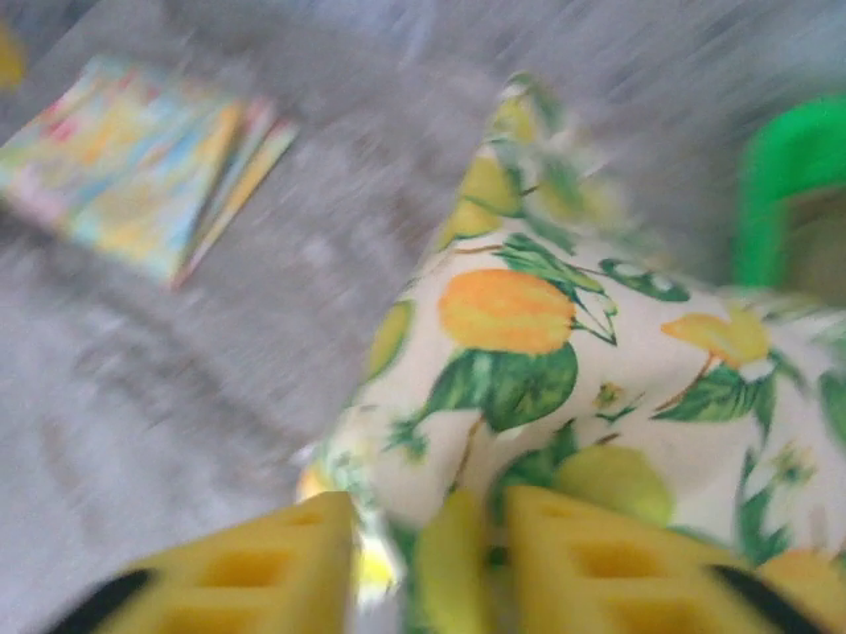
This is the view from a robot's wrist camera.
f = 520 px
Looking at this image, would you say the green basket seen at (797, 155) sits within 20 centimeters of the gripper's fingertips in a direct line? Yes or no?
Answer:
no
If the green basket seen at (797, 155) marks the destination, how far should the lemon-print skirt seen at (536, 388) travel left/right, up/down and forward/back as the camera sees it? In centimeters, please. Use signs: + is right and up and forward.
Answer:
[25.2, 13.2, 27.7]
